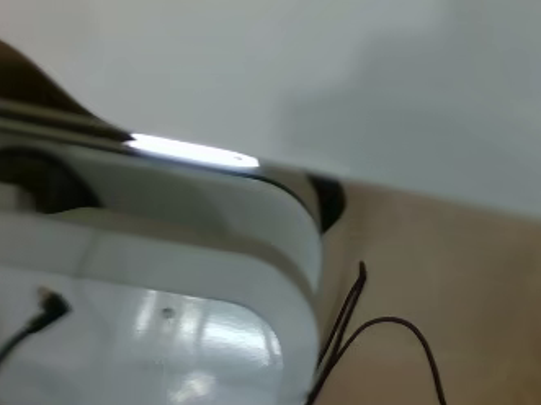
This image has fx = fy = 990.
> How much farther than the spot at pixel (424, 93) is the spot at pixel (118, 396) from the camera?
0.5 ft
> How much farther than the spot at pixel (255, 129) is the spot at pixel (368, 391) from the camera?
3.4 ft
> How far does the camera sit from the spot at pixel (383, 378)?
4.6 ft
> I'd like the distance from the camera to the spot at pixel (460, 257).
4.4 ft
> What's the length of the vector from the spot at pixel (368, 391) to the spot at pixel (383, 378)?
0.1 ft
> Depth reading at the spot at pixel (486, 379)?
4.6 ft
> Now find how far the spot at pixel (460, 257) is from the spot at pixel (486, 379).
0.6 ft
